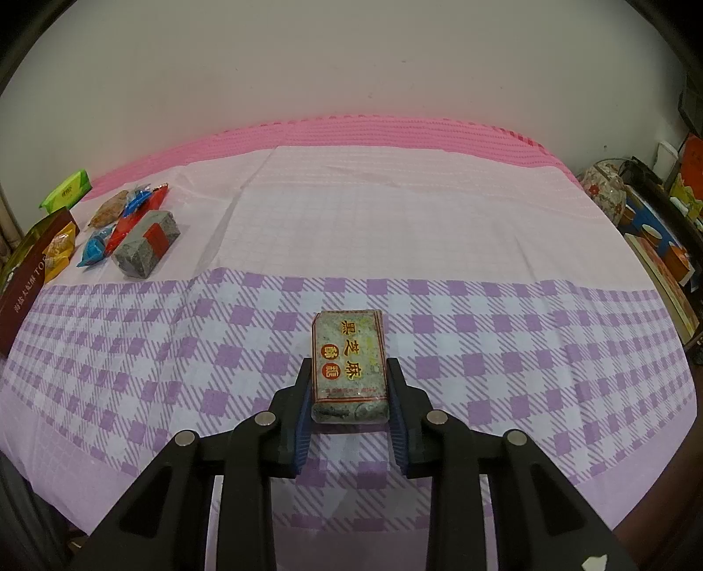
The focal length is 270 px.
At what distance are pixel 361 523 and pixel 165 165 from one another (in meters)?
0.514

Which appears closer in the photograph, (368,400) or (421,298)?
(368,400)

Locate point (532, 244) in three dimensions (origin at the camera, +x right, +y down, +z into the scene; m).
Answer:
(0.155, -0.046, 0.191)

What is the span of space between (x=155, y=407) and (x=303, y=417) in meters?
0.092

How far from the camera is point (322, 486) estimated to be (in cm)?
9.1

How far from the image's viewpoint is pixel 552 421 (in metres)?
0.102

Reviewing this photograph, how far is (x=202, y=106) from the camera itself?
0.362m

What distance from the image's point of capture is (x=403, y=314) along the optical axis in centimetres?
14.7

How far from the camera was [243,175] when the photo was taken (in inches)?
10.48

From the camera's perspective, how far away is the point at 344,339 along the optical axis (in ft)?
0.365

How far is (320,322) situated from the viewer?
116 millimetres

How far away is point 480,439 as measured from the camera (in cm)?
7.0

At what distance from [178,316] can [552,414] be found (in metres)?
0.223

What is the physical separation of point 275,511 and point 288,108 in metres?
0.536

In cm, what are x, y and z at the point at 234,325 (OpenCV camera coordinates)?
(-6.5, 1.5, 14.1)

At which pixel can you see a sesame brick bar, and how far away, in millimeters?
(350, 365), 106 millimeters

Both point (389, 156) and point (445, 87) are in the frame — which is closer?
point (389, 156)

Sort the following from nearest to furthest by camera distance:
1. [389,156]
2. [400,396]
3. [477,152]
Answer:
[400,396], [389,156], [477,152]
